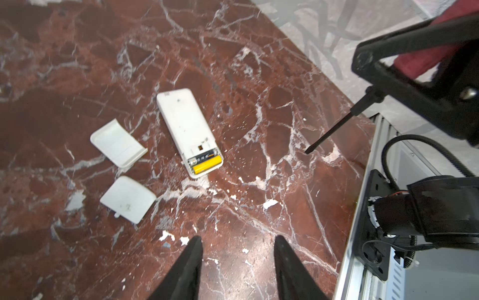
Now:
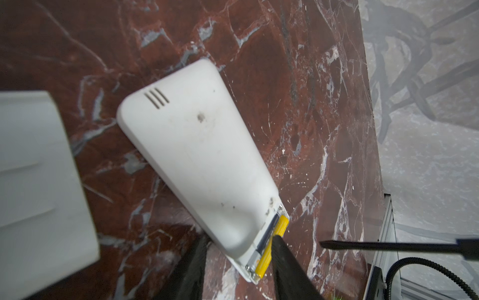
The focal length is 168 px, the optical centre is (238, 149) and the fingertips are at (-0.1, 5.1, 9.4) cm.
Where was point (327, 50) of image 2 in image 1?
[237, 53]
